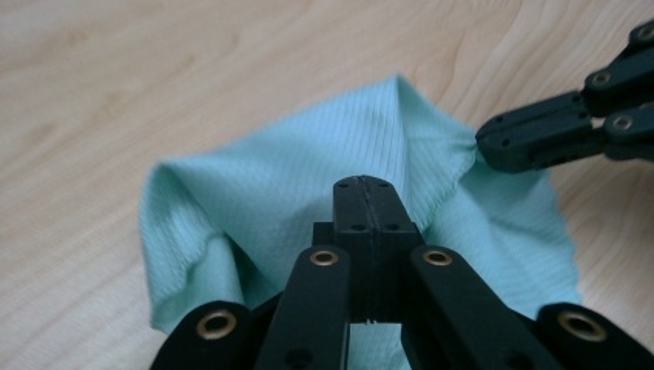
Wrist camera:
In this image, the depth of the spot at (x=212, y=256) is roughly 0.12m.
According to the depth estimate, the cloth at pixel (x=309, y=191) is 0.11m from the camera.
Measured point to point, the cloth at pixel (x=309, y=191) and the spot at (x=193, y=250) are 0.05m apart.
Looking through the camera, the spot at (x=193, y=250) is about 0.13m away.
